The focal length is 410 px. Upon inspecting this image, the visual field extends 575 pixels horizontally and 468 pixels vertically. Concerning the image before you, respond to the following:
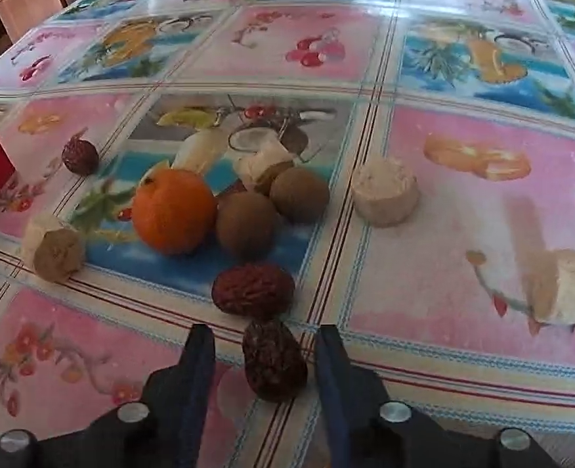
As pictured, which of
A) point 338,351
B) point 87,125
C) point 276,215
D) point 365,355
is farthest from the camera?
point 87,125

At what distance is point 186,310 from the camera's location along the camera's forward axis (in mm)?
143

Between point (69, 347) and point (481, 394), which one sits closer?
point (481, 394)

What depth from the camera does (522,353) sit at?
11.6 centimetres

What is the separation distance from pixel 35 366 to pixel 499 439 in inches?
6.23

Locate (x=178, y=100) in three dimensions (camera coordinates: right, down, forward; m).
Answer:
(-0.066, -0.082, 0.232)

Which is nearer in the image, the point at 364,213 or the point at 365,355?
the point at 365,355

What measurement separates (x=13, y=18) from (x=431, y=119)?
173.3 centimetres

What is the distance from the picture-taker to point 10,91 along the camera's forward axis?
305 mm

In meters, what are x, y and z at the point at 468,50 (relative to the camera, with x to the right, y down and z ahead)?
(0.126, -0.124, 0.237)

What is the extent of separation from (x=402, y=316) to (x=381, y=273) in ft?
0.061

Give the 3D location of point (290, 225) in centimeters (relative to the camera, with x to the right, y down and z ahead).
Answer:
(0.1, -0.4, 16.2)

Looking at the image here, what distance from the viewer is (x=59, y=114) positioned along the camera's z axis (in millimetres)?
253

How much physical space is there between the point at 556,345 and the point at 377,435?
86 millimetres

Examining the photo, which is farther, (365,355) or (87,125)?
(87,125)

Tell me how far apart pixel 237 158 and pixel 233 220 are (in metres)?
0.058

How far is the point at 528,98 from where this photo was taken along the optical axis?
19.9cm

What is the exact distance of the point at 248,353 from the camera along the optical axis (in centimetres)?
11.9

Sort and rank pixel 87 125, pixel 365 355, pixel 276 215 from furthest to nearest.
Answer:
pixel 87 125
pixel 276 215
pixel 365 355

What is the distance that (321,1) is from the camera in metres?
0.313

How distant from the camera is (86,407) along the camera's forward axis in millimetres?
121

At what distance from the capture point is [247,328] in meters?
0.124
